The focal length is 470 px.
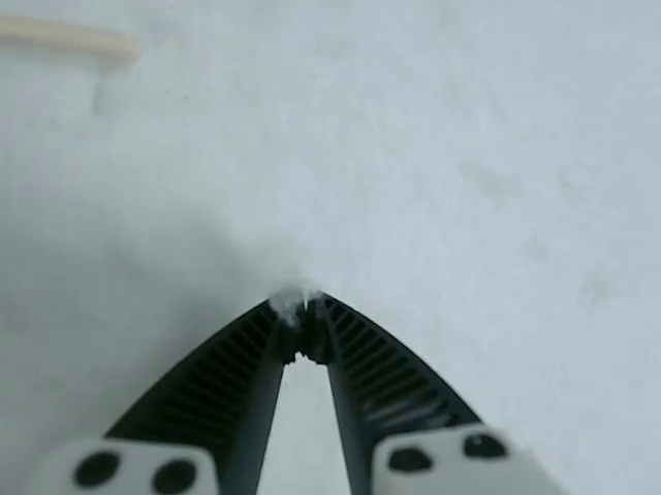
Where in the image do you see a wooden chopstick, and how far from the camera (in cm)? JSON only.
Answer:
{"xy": [67, 40], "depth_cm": 14.7}

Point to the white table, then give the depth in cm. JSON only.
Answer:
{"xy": [465, 154], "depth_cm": 18.4}

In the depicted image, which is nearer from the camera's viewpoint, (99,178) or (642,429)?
(99,178)

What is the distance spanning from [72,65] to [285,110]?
0.225 feet

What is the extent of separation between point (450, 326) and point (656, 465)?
129 mm

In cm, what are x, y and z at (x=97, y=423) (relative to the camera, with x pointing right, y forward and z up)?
(-7.0, 14.6, -5.7)

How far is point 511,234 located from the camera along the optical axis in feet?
0.618

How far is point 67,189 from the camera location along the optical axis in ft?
0.480

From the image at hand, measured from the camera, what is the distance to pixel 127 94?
152 mm

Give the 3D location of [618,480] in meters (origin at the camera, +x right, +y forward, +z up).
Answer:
(0.129, 0.205, -0.105)

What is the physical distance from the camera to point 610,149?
0.206 m

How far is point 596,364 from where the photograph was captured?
0.654ft

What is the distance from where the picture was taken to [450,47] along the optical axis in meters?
0.187

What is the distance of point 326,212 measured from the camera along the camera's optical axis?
0.171 meters

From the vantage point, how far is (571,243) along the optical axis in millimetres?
197

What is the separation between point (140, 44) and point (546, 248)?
0.170 m

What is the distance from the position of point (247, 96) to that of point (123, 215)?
0.058 metres

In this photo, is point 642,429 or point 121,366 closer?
point 121,366

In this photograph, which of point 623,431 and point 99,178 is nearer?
point 99,178
